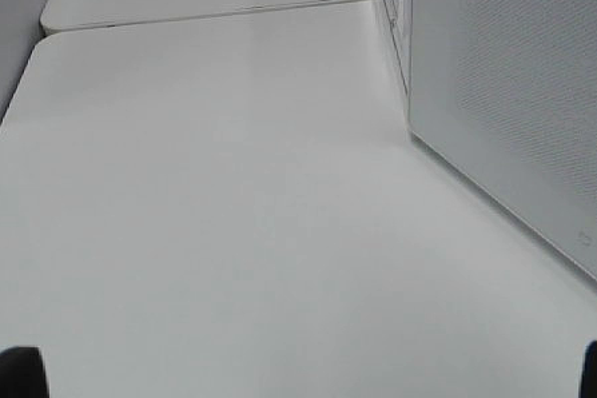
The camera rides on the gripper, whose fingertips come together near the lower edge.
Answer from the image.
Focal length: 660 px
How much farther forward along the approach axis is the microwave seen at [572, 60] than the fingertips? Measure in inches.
10.1
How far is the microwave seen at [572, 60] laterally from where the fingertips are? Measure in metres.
0.140 right
